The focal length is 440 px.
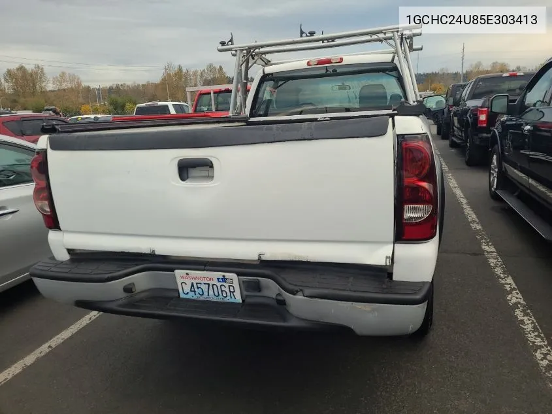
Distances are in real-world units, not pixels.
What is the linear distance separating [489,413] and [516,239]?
123 inches

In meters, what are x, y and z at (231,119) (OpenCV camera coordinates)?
(-0.28, -0.55, 2.76)

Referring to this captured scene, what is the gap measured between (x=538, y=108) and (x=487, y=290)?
186cm

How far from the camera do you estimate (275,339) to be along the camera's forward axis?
10.2 ft

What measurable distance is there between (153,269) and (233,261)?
0.44 metres

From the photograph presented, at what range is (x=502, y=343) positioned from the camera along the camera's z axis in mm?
2869

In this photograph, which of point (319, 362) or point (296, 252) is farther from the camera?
point (319, 362)

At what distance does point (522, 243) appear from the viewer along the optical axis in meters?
4.71

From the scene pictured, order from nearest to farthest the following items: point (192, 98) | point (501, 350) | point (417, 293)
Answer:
point (417, 293) < point (501, 350) < point (192, 98)

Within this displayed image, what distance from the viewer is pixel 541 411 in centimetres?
223

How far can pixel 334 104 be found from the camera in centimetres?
453

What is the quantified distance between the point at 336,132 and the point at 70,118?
23365 millimetres

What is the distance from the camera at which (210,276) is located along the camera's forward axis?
7.47 feet

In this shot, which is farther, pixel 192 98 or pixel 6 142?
pixel 192 98

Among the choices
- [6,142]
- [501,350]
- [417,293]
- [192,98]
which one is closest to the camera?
[417,293]

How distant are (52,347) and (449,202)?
5493 mm

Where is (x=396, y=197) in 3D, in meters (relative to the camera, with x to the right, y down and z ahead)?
(0.55, -0.04, 2.01)

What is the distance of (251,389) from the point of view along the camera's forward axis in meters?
2.58

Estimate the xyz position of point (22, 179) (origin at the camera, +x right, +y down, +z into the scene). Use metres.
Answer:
(-2.34, -0.25, 4.06)

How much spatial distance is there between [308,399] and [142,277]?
1147 millimetres

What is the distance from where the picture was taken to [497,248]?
15.1 ft

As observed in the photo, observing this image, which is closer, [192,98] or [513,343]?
[513,343]

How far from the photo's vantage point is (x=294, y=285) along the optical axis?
208cm
